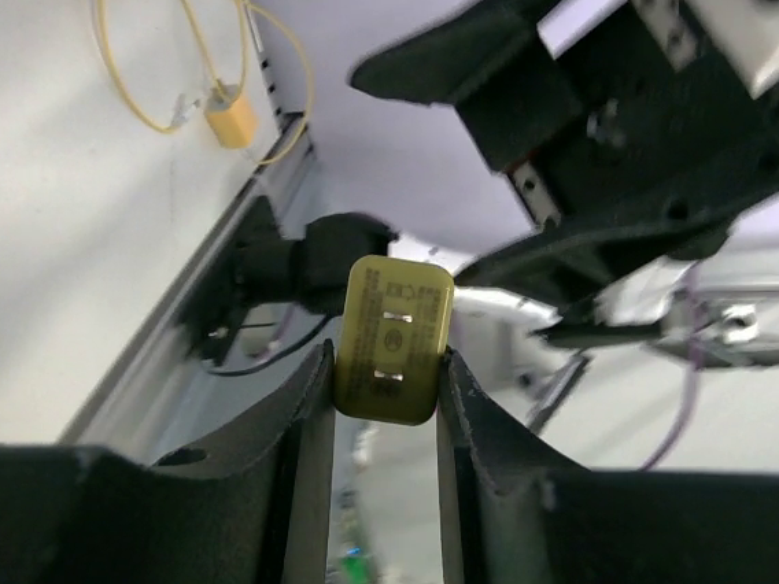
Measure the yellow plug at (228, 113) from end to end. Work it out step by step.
Physical size: about 5.6 cm
Edges: (216, 88), (245, 145)
Apparent size = sqrt((245 - 216)^2 + (145 - 88)^2) = 64 px
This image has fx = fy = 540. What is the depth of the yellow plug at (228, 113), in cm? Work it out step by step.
Distance from the camera = focal length * physical size / apparent size = 540 * 5.6 / 64 = 47.2 cm
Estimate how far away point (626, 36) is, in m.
0.22
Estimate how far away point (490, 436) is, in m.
0.09
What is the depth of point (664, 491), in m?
0.03
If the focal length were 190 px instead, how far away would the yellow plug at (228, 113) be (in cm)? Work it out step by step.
Distance from the camera = focal length * physical size / apparent size = 190 * 5.6 / 64 = 16.6 cm
